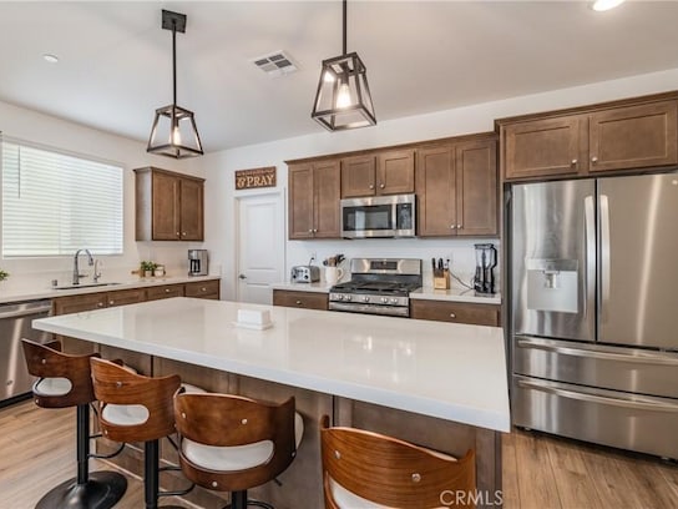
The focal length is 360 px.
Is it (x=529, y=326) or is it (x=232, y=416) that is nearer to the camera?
(x=232, y=416)

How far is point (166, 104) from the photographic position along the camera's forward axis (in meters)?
3.43

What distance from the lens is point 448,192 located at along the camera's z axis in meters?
3.58

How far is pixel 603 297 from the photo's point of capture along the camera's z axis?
8.52 feet

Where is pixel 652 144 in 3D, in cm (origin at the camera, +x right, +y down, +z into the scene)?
(216, -76, 266)

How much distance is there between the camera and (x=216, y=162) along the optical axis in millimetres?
5279

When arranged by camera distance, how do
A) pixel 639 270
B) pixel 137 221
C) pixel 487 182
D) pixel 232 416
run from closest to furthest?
pixel 232 416 → pixel 639 270 → pixel 487 182 → pixel 137 221

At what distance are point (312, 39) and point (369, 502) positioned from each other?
2.60 meters

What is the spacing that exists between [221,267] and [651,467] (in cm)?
481

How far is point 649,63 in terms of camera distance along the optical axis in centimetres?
298

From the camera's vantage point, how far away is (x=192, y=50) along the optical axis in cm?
254

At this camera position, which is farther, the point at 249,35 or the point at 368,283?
the point at 368,283

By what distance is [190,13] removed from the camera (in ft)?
7.02

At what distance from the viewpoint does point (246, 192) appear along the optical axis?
501 cm

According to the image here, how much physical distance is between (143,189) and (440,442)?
4.60 metres

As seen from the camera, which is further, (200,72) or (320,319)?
(200,72)

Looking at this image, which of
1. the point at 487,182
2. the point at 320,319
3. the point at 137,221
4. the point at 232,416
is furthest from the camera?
the point at 137,221

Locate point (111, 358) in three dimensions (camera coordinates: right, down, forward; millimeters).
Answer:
(-1391, 635, 2128)

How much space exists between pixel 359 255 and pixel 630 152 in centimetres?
251

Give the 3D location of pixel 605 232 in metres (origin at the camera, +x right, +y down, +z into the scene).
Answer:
(1.80, -0.15, 2.59)

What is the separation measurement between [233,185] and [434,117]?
283 cm

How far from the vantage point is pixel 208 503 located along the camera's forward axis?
1.81 m

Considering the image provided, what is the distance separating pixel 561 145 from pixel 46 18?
3635mm
